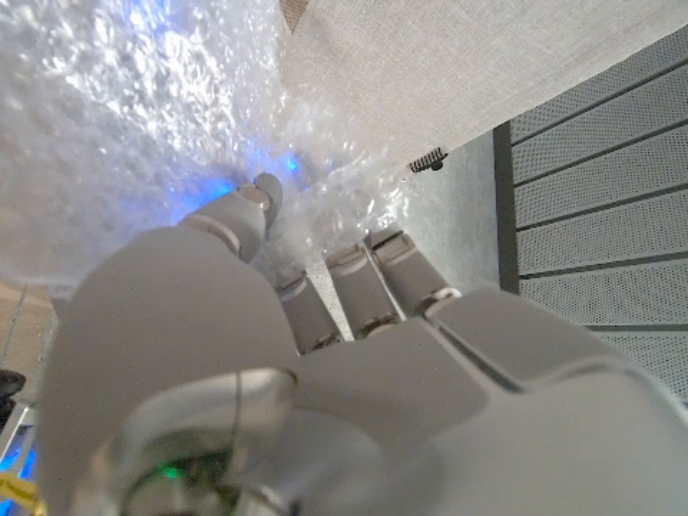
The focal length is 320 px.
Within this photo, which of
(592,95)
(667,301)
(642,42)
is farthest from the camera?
(592,95)

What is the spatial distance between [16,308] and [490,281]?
1529 mm

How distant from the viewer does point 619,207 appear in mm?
1261

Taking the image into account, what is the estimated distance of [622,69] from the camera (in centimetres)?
130.8

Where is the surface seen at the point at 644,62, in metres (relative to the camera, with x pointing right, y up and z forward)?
(1.002, 0.609, 1.268)

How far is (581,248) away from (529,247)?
6.64 inches

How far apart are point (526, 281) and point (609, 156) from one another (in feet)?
1.589

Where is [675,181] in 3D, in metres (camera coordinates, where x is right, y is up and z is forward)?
(1.022, 0.219, 1.176)

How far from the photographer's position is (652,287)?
1.168 meters

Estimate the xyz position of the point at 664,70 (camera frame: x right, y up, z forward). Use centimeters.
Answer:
(102.8, 56.0, 122.9)

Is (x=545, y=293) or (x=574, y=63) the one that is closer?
(x=574, y=63)

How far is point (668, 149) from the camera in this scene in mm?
1203

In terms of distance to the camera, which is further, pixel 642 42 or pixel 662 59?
pixel 662 59

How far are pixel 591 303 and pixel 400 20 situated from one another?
1152mm

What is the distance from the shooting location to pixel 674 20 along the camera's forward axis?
59.6 centimetres

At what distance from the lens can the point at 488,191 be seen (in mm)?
1560

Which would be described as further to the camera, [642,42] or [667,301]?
[667,301]

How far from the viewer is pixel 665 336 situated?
1127mm

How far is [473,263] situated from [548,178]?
42.5 cm

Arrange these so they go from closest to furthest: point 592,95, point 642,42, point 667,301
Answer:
point 642,42
point 667,301
point 592,95

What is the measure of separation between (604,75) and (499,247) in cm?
66.2

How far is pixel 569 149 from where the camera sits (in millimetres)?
1401

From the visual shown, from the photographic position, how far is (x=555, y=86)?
72.4 cm
